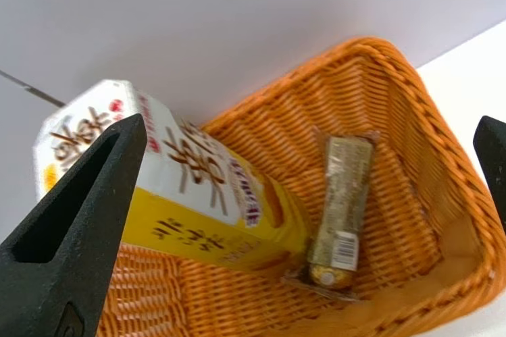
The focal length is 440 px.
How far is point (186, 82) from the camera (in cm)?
31.9
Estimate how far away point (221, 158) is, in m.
0.250
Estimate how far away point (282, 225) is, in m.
0.294
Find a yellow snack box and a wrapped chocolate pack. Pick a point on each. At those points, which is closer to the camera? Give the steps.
Yellow snack box: pixel (198, 200), depth ≈ 21.2 cm
Wrapped chocolate pack: pixel (339, 214), depth ≈ 31.3 cm
Depths: 21.2 < 31.3
Closer to the camera: yellow snack box
